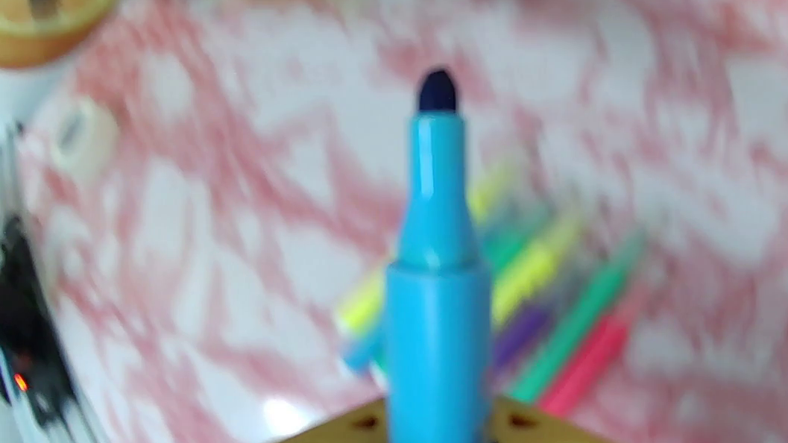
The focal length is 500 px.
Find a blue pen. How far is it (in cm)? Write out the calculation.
Location: (438, 277)
Edges: (385, 325), (490, 325)
Span in the image = 490 - 385 = 105 px
Actual span: about 1.3 cm
Distance from the camera = focal length * actual span / span in the image = 500 * 1.3 / 105 = 6.2 cm
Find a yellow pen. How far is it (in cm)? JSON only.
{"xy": [355, 314], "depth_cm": 23.6}
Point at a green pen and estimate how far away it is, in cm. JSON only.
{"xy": [607, 283], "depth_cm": 21.7}
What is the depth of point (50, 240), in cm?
33.7
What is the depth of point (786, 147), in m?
0.231
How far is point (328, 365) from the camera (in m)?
0.242
